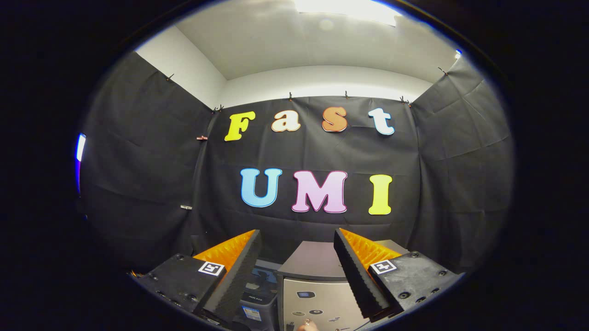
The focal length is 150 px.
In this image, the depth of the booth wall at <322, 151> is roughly 101.7 centimetres.
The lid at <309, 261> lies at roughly 35.0 centimetres from the camera.
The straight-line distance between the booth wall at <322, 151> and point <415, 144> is 77.2 centimetres.
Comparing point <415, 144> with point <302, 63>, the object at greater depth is point <302, 63>.
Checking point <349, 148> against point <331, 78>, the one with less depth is point <349, 148>.
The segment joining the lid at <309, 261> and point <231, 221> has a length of 81.7 centimetres.
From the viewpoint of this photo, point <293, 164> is 102.2 centimetres away.
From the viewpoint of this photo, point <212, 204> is 102.7 centimetres away.
